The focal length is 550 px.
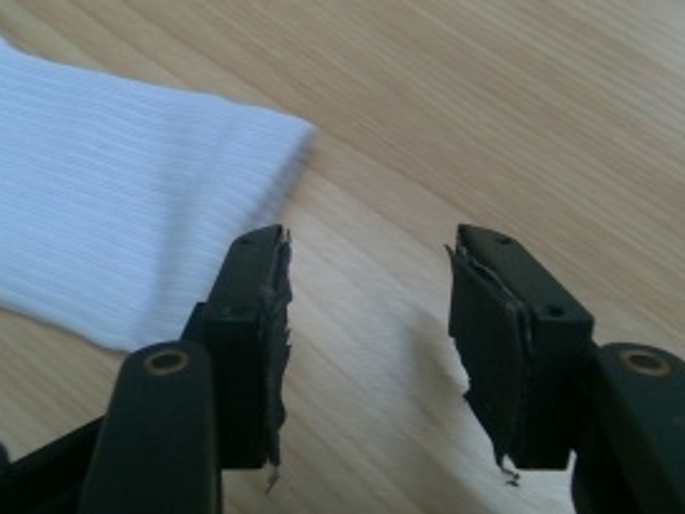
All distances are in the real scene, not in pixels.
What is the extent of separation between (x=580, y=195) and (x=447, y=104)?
0.043 metres

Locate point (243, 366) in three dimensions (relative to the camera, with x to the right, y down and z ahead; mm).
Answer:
(-13, 15, 74)

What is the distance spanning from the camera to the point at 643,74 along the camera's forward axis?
157 millimetres

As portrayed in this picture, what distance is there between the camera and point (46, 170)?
0.468 feet

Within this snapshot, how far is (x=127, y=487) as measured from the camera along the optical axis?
50 mm

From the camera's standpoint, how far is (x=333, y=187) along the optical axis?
5.71 inches

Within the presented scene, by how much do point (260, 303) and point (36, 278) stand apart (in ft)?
0.280

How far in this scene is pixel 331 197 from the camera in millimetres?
144

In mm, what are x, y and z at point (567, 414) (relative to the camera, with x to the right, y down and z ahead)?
(31, 21, 76)

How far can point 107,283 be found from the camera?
5.15 inches

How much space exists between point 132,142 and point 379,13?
0.276 feet

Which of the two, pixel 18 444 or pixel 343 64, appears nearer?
pixel 18 444

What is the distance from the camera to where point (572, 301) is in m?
0.076

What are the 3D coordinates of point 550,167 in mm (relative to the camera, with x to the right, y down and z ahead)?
(55, -24, 147)

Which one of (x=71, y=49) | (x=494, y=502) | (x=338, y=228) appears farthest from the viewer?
(x=71, y=49)

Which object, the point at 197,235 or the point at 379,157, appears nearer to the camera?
the point at 197,235

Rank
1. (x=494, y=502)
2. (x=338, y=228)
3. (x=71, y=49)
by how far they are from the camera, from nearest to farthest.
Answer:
1. (x=494, y=502)
2. (x=338, y=228)
3. (x=71, y=49)

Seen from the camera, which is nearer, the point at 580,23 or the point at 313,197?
the point at 313,197

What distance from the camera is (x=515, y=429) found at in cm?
7.8

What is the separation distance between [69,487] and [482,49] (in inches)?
5.96

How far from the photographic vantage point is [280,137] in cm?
13.7

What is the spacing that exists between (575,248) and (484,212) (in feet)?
0.078

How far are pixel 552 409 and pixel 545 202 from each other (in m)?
0.079
